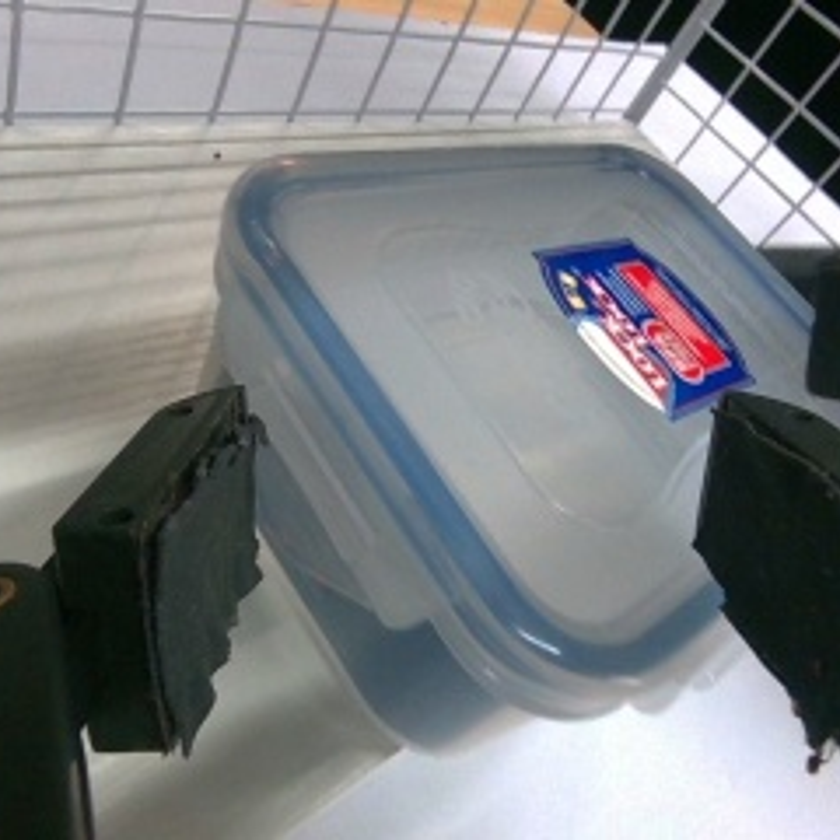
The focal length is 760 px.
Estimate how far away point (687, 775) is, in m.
0.16
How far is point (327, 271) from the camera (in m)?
0.11
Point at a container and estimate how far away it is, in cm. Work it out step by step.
Location: (498, 306)
Edges: (298, 160), (698, 637)
Apparent size = √((698 − 298)² + (637 − 160)²) = 623 px
Real size ≈ 9.1 cm
Distance from the camera = focal length × real size / apparent size = 760 × 9.1 / 623 = 11.1 cm
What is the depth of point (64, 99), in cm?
18.4
